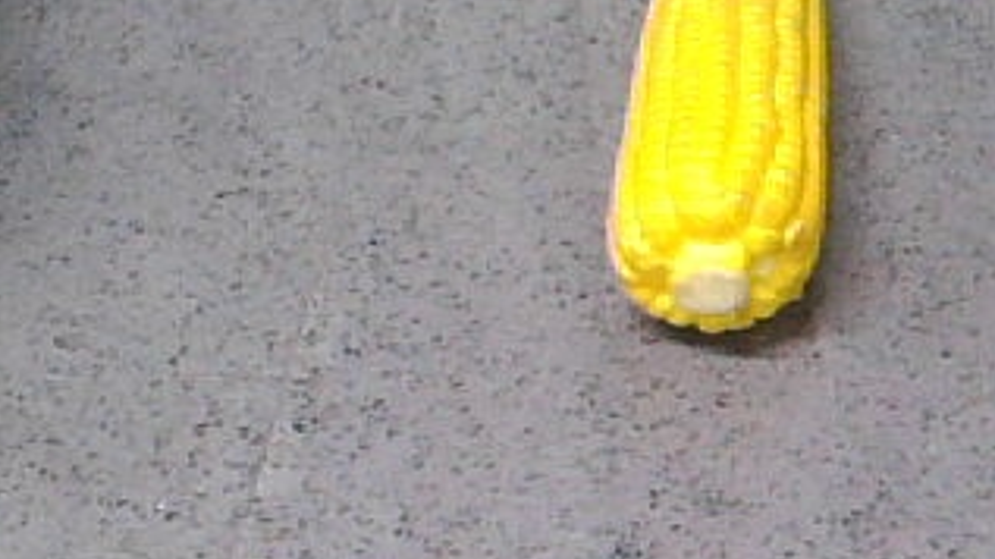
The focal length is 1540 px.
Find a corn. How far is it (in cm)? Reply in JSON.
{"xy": [717, 208], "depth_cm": 33.9}
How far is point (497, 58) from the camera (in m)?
0.445
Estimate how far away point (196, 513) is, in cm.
34.0
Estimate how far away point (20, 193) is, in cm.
41.0
